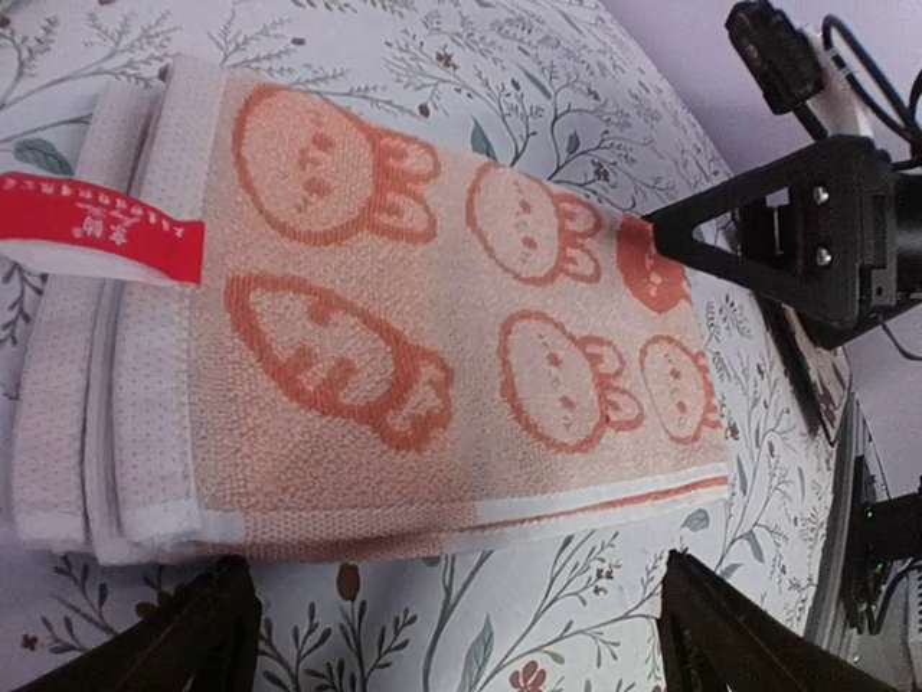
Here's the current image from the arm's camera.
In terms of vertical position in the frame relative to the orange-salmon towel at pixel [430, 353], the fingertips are further down.
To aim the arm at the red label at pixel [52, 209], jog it 69 mm to the left and 80 mm up.
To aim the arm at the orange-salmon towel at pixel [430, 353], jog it 8 mm to the left and 27 mm up.
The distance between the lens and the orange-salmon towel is 131 mm.
